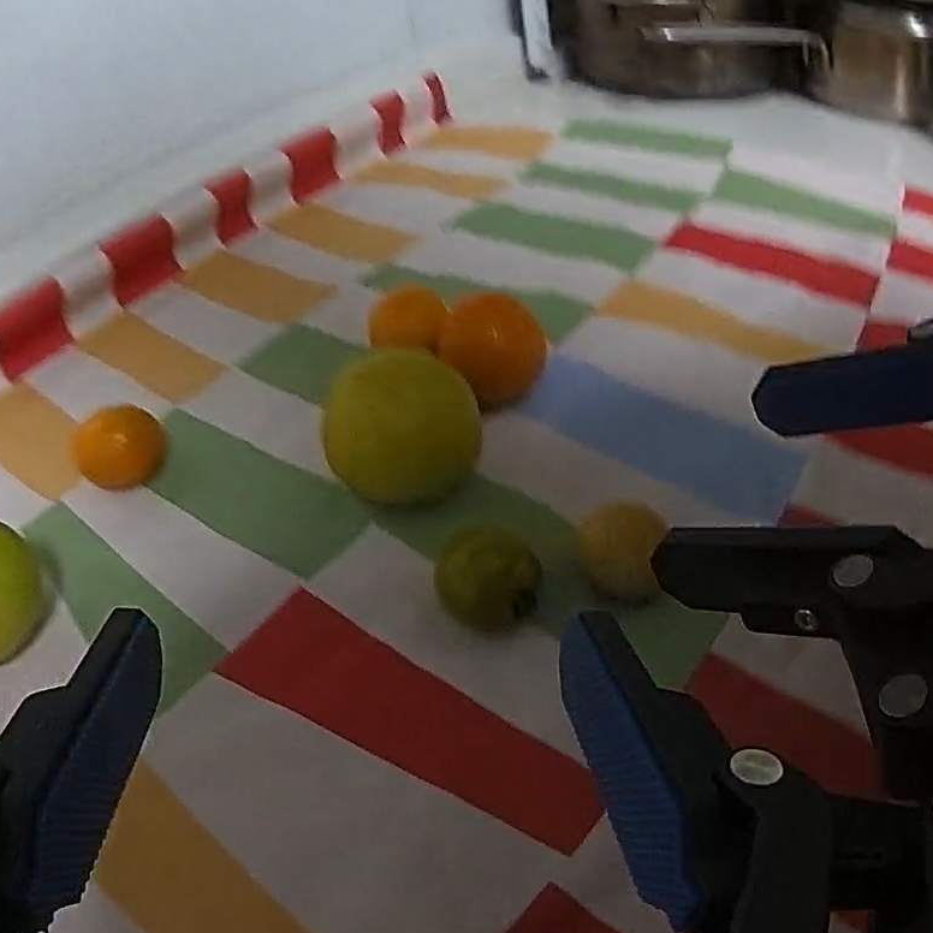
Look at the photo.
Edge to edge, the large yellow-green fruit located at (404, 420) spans 4.8 cm.
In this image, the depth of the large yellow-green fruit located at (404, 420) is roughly 21.5 cm.
